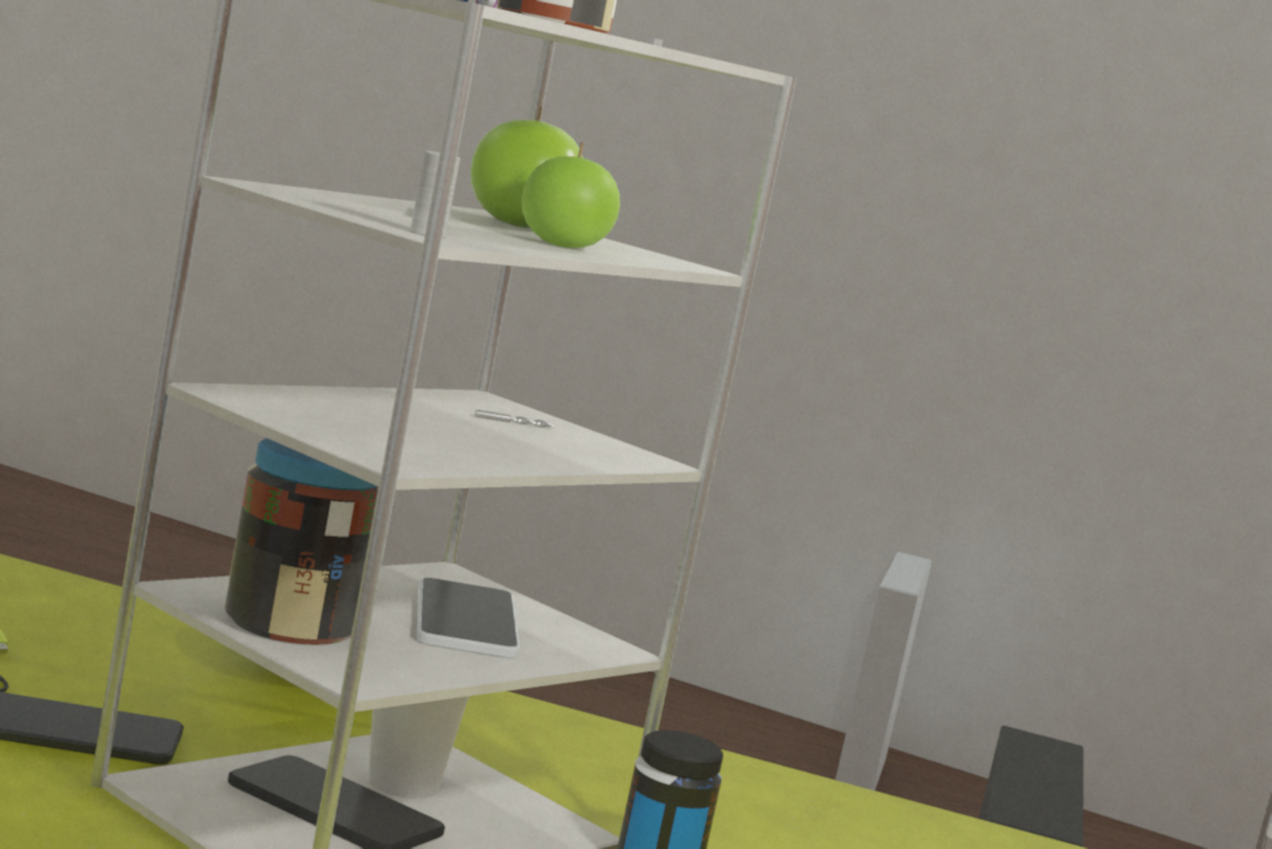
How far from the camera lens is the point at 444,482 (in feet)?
3.851

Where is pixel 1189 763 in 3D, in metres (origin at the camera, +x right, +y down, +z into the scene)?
(1.205, 0.737, 4.252)

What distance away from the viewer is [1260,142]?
161.04 inches

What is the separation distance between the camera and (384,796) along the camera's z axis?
4.512ft

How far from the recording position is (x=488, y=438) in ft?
4.330

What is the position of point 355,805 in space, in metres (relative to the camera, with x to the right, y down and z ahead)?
(-0.194, 0.263, 1.349)

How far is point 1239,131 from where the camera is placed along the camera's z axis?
13.466 ft

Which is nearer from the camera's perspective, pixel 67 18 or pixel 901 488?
pixel 901 488

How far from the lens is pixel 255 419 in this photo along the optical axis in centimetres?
123.0

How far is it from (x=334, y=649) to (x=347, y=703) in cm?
10.3

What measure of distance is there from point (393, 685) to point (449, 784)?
0.848 feet

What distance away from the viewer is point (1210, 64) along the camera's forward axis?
411.5 centimetres

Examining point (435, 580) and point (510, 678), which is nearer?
point (510, 678)

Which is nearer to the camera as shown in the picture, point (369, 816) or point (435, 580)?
point (369, 816)

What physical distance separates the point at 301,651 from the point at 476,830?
21.8 cm

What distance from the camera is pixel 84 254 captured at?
17.178 feet

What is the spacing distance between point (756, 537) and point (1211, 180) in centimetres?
130.0
